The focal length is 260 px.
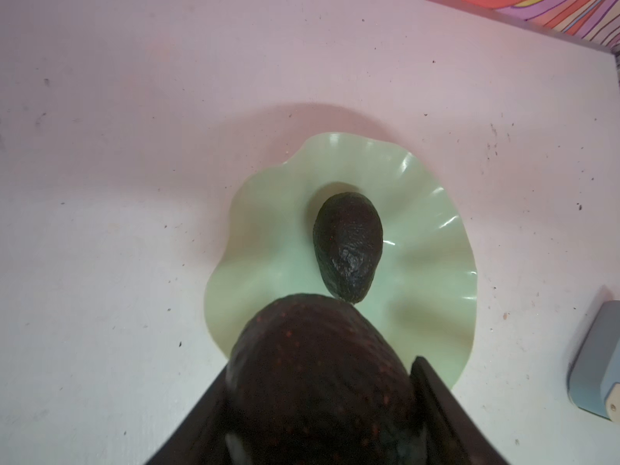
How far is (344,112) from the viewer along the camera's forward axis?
0.28 metres

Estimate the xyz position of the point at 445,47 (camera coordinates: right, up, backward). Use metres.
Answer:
(0.175, 0.223, -0.324)

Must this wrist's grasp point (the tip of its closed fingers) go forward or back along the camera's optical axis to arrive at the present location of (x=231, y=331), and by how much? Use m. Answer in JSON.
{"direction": "forward", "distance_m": 0.093}

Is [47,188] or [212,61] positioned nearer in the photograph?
[47,188]

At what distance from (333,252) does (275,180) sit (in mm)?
69

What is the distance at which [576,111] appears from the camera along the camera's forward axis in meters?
0.38

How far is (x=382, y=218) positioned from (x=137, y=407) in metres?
0.25

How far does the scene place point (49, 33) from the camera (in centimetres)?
21.7

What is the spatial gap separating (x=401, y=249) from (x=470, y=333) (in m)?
0.09

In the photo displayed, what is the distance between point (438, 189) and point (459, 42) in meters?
0.24

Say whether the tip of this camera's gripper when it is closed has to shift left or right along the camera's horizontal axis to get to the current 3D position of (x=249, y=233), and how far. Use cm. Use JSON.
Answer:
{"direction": "left", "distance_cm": 4.9}

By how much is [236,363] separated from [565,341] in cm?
45.8

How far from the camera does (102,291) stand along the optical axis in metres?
0.21

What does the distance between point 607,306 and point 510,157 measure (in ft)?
0.80

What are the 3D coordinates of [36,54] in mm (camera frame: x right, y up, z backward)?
(-217, 132, -213)

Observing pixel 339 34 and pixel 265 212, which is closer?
pixel 265 212

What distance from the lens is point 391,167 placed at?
224 millimetres

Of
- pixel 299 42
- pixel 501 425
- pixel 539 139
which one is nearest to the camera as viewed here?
pixel 299 42

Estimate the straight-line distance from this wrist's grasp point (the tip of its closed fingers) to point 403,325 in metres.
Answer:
0.18

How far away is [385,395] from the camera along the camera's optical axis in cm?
6.6

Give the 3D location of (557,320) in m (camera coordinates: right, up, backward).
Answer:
(0.331, -0.109, -0.334)

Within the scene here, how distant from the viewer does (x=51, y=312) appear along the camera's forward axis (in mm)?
202

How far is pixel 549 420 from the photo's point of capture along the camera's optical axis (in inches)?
12.45

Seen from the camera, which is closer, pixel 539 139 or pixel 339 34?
pixel 339 34

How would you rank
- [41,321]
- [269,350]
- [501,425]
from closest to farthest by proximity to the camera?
[269,350] < [41,321] < [501,425]

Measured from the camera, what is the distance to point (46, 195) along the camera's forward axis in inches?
8.16

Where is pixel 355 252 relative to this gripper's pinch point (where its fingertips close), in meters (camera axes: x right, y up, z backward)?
(0.034, 0.035, -0.113)
